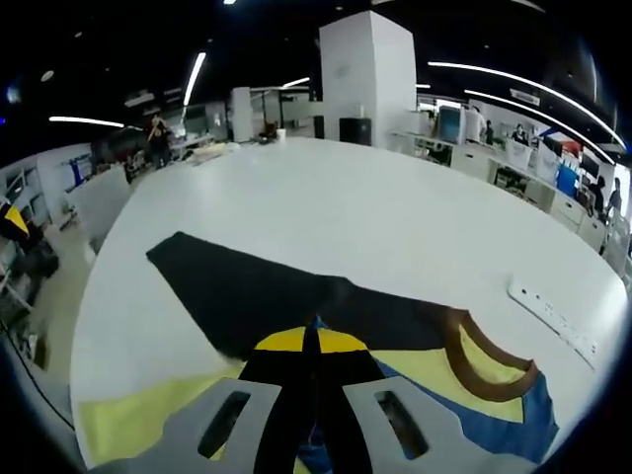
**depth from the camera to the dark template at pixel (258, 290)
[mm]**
about 230 millimetres

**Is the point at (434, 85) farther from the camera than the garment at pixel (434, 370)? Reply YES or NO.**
YES

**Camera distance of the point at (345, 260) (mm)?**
about 272 millimetres

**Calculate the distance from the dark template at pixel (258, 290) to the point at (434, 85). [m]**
about 7.204 metres

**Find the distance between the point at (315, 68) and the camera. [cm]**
about 254.0 centimetres

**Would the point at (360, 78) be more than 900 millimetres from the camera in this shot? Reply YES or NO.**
YES

